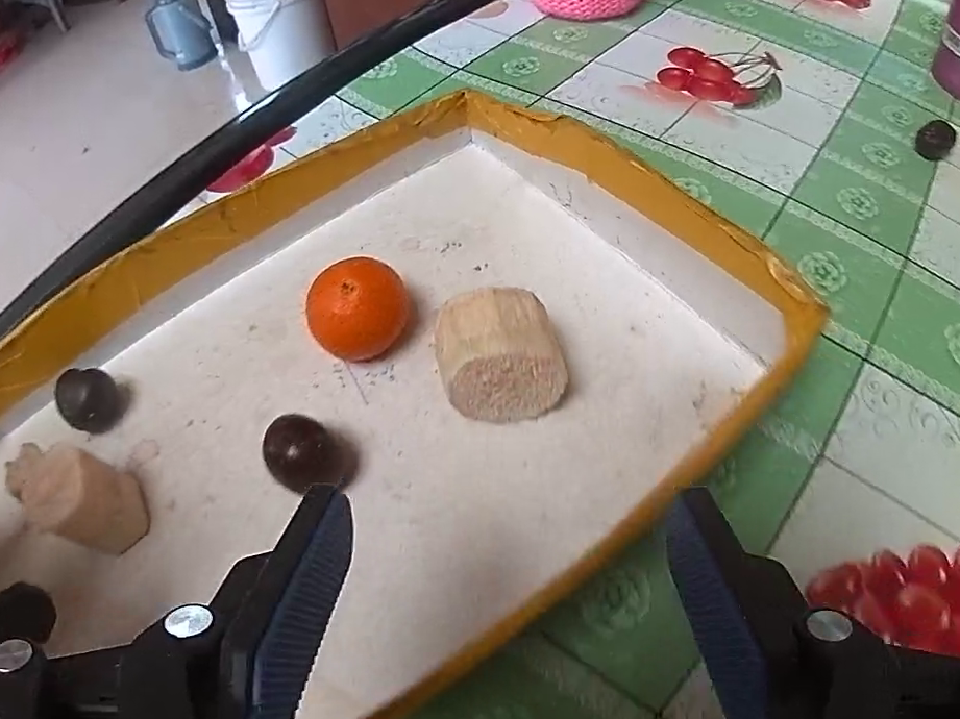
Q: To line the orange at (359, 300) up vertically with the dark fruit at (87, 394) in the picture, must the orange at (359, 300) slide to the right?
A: no
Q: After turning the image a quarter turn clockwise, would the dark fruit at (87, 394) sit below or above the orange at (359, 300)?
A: above
